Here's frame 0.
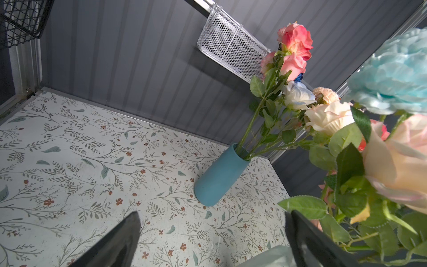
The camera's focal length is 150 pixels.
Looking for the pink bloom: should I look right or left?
right

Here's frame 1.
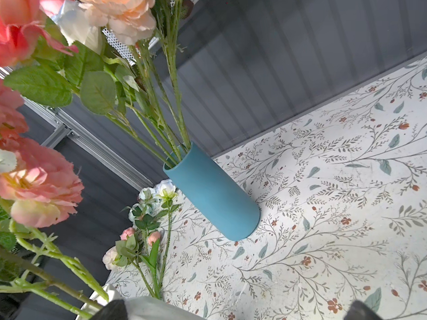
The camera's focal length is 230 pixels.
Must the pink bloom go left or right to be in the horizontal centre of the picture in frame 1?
right

